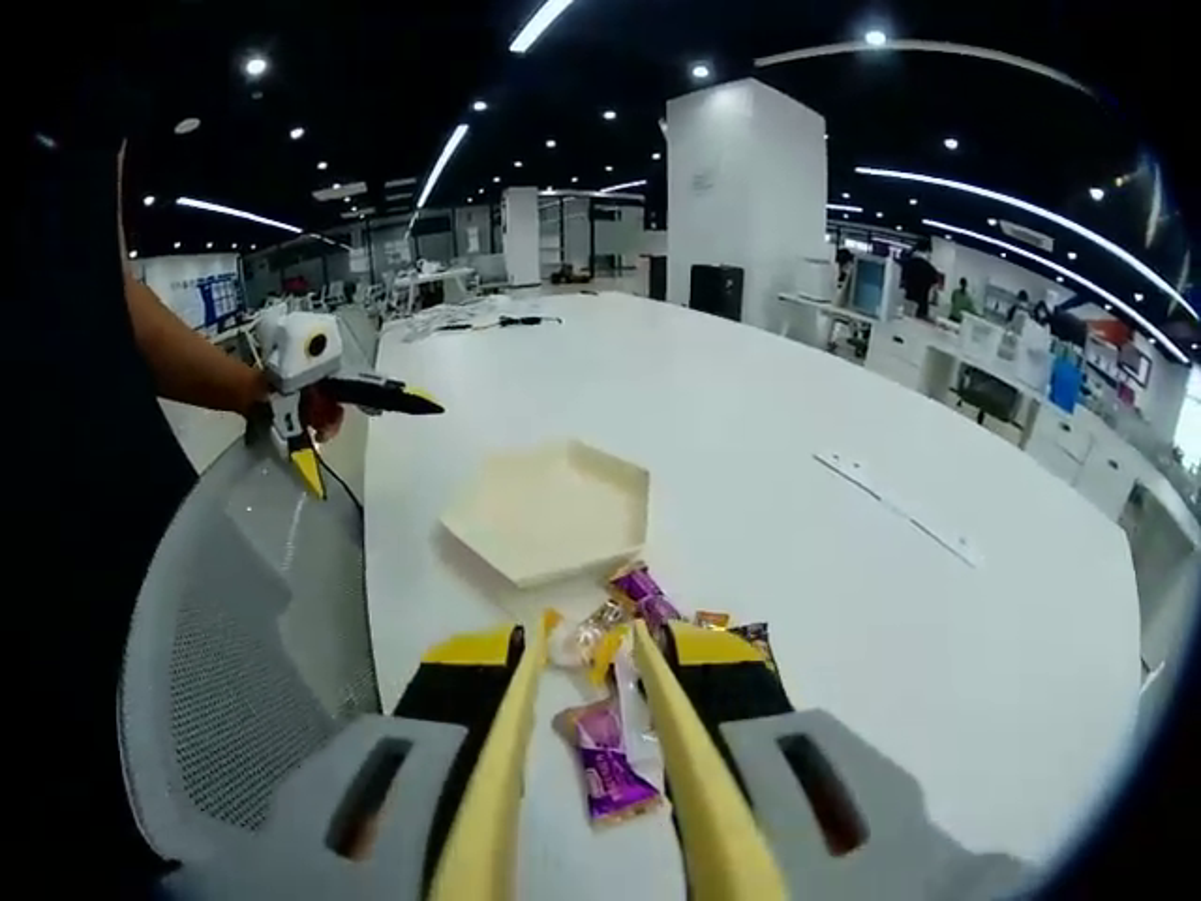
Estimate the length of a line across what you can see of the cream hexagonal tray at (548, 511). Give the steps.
Physical span ≈ 20.5 cm
Opposite edges: (456, 534), (648, 486)
Span in the image = sqrt((648 - 456)^2 + (534 - 486)^2) = 198 px
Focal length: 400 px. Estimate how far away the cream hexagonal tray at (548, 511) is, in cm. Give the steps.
Distance from the camera = focal length * physical span / span in the image = 400 * 20.5 / 198 = 41.4 cm
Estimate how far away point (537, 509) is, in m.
0.415
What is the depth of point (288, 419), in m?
0.281
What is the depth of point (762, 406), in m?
0.663
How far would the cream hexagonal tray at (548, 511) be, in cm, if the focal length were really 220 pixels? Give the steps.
Distance from the camera = focal length * physical span / span in the image = 220 * 20.5 / 198 = 22.8 cm
